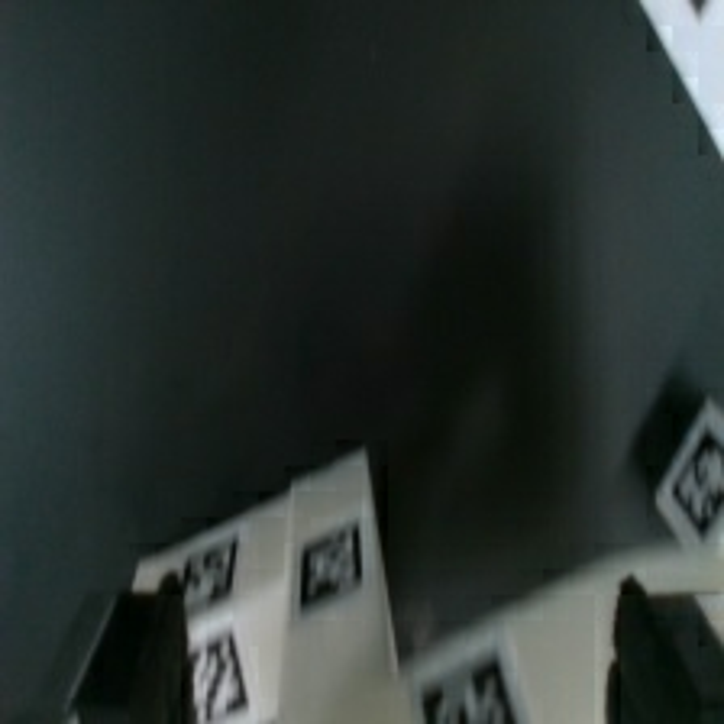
- Tell me the distance between the camera and the spot at (670, 289). (Unit: mm)
- 197 millimeters
- Tell me the distance between the camera and the spot at (677, 531). (Unit: mm)
- 203 millimeters
- Tell me the distance between the camera and the spot at (43, 276). (Unit: mm)
- 176 millimeters
